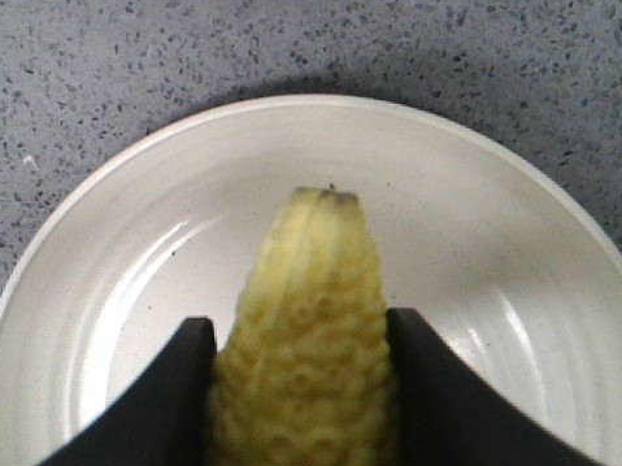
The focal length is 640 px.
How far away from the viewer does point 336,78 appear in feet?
0.69

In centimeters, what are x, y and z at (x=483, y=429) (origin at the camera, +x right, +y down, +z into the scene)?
(2.0, 2.3, 7.8)

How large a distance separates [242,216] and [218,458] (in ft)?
0.44

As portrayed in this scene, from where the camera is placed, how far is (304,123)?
0.622ft

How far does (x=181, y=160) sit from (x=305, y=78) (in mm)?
50

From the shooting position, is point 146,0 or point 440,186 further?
point 146,0

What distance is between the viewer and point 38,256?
19.8 centimetres

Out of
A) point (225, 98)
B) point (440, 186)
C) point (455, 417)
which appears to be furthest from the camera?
point (225, 98)

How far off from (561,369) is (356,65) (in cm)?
11.4

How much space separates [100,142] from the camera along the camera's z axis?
21.9 cm

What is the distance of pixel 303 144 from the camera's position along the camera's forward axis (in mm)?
193

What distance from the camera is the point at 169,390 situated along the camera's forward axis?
8.8cm

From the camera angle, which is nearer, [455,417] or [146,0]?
[455,417]

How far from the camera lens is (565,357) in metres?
0.20

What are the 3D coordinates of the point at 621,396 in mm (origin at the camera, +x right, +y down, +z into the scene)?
(88, 46, 189)

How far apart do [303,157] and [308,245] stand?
9.6 centimetres

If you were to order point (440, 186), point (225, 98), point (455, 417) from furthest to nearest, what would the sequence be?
point (225, 98) > point (440, 186) > point (455, 417)

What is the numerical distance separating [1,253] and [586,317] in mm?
192

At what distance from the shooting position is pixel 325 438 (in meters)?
0.09

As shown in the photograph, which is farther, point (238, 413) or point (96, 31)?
point (96, 31)

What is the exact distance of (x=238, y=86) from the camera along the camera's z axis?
213mm

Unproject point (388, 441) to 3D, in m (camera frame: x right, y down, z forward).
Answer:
(0.009, 0.024, 0.077)

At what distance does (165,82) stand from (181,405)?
0.15 meters
